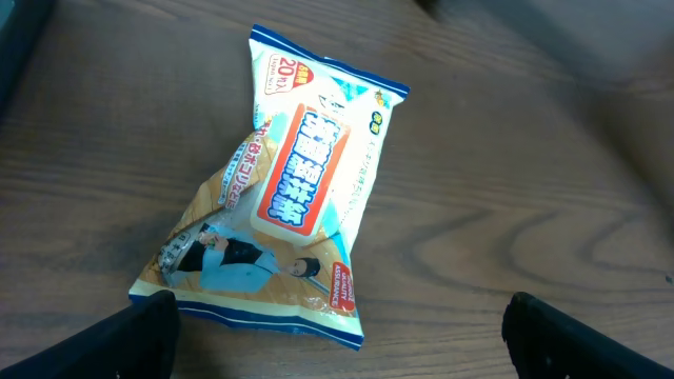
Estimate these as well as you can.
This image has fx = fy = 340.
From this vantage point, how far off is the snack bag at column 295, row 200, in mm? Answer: 226 mm
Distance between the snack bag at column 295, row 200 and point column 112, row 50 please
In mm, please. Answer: 202 mm
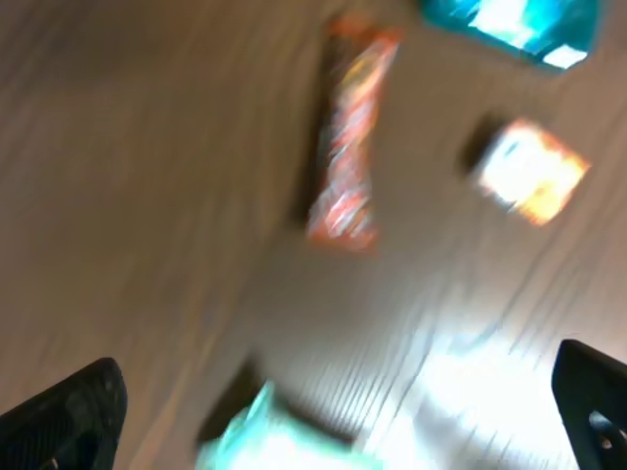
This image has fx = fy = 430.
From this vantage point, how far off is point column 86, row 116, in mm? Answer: 325 mm
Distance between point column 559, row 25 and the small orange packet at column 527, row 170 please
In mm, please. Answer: 118 mm
